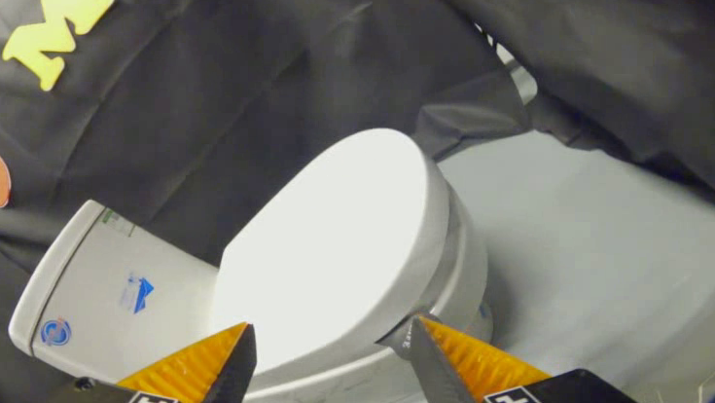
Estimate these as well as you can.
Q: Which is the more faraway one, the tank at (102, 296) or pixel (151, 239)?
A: Pixel (151, 239) lies farther out.
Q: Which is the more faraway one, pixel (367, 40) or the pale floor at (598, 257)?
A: Pixel (367, 40) lies farther out.
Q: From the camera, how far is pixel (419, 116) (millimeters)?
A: That's 1042mm.
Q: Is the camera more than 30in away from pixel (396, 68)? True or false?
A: true
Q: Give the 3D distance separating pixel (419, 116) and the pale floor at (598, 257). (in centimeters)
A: Roughly 77.4cm in a straight line.
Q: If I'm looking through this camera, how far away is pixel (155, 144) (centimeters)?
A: Roughly 86.7cm from the viewpoint.
